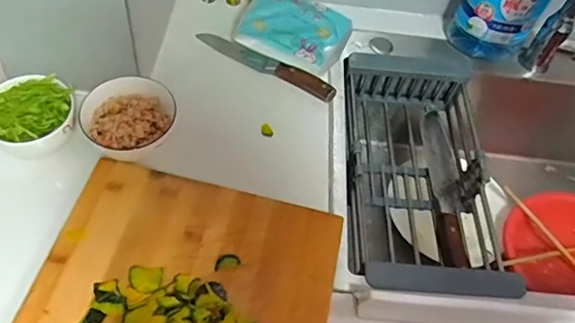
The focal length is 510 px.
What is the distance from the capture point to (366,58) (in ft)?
2.649

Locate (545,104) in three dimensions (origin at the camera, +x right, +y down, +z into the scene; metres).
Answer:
(0.453, -0.100, 0.913)

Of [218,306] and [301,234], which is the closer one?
[218,306]

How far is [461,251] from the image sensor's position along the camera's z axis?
0.723m

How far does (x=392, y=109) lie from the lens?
0.870 meters

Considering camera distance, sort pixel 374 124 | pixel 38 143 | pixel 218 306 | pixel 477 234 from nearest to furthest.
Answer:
pixel 218 306 < pixel 38 143 < pixel 477 234 < pixel 374 124

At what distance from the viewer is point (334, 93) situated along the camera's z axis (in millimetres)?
728

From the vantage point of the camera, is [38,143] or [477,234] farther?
[477,234]

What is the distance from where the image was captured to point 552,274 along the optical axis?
2.786 ft

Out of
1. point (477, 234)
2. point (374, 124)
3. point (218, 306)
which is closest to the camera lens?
point (218, 306)

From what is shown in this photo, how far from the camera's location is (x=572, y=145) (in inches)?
38.94

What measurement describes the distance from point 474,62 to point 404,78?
0.119 metres

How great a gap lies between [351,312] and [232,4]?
1.731 ft

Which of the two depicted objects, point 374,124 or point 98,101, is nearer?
point 98,101

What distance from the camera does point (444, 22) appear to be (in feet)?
2.778

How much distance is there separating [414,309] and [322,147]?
24.2 centimetres

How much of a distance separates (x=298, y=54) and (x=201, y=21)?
17.0 centimetres

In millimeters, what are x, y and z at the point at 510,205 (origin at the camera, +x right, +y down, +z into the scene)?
(373, 73, 873)

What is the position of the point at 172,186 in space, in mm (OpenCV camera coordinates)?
(-138, 29, 611)

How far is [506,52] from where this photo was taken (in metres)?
0.834

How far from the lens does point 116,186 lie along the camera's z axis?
1.974 ft

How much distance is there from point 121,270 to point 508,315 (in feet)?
1.365

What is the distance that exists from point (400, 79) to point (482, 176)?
0.700ft
